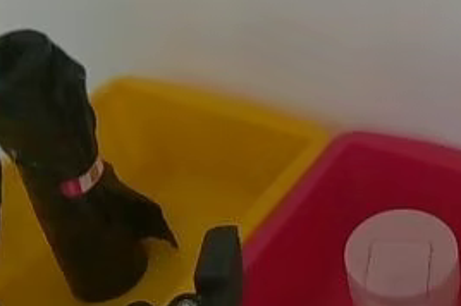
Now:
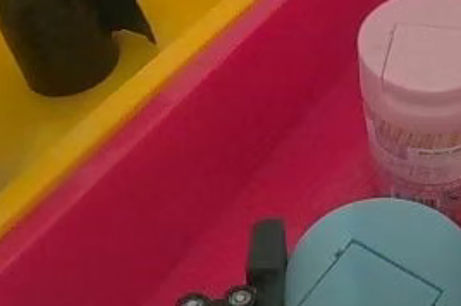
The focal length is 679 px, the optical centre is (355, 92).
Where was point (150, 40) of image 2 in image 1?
[173, 245]
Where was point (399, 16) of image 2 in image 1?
[375, 233]
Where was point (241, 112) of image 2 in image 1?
out of view
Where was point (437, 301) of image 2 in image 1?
out of view
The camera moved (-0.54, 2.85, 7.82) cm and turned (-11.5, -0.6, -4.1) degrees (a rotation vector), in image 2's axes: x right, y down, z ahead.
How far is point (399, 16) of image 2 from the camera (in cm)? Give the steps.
In image 1: (375, 233)
Lens distortion: small
With the camera's turn undone = (375, 233) rotated by (11.5, 0.6, 4.1) degrees = (377, 96)
Shift in y = 96 − 16 = 80 px
Pixels from centre = 96 − 92 = 4 px
Depth = (focal length × move down − pixels from centre × move ahead) ÷ shift = (679 × 2.85 − 4 × 7.82) ÷ 80 = (1935.15 − 31.28) ÷ 80 = 1903.87 ÷ 80 = 23.8 cm
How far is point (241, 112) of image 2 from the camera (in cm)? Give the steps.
In image 1: out of view, so can't triangulate
Depth by eye ≈ 26.1 cm
